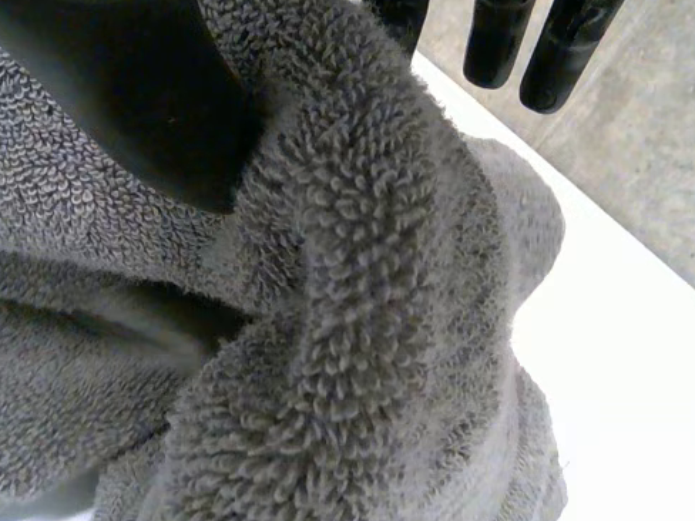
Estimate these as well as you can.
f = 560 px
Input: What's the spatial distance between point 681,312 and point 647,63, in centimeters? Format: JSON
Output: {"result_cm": 26.1}
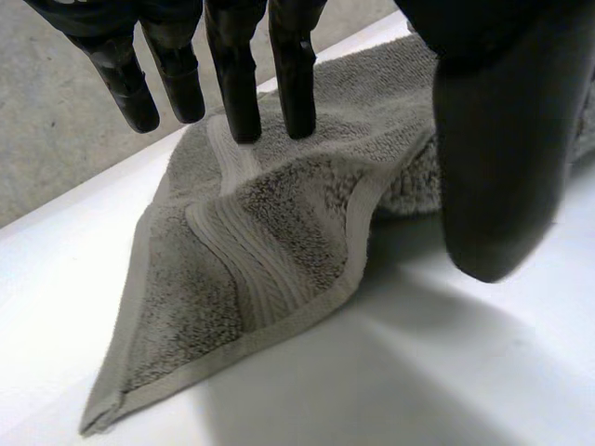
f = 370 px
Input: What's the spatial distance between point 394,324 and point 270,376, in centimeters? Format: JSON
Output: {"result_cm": 8.0}
